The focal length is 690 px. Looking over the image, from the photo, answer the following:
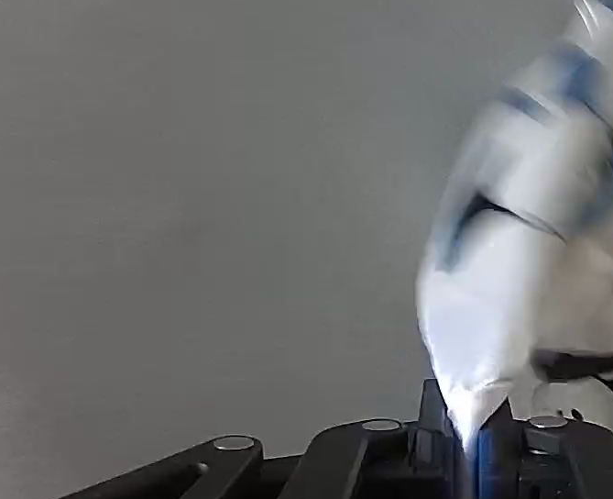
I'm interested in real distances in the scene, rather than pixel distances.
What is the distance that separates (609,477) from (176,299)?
0.142 metres

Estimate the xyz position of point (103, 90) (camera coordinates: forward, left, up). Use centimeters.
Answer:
(21.4, 7.0, 5.1)

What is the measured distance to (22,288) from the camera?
0.179 m

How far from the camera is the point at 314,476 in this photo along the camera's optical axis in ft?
0.290

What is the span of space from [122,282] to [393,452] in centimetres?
11.2

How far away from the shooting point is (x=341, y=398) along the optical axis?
20.0cm

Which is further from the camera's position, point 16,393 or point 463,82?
point 463,82

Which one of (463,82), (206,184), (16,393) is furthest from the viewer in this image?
(463,82)

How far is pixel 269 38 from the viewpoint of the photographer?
0.819ft

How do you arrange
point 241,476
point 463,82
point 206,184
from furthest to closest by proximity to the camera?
point 463,82, point 206,184, point 241,476

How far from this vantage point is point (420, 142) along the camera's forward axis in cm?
25.1

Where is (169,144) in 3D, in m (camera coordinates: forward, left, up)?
(0.217, 0.046, 0.033)

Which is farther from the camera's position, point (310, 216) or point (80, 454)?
point (310, 216)

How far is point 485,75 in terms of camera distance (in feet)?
0.915

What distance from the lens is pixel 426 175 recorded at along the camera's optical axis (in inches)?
9.71

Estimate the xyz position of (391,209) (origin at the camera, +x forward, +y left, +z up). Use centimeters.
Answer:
(23.6, -3.0, 1.4)

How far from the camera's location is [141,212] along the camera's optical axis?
0.668 feet

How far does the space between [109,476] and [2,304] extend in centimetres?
5.4

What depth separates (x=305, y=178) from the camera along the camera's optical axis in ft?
0.753

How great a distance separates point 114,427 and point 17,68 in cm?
11.7

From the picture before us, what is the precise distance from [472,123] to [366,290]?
9.2cm

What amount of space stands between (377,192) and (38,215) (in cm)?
11.7
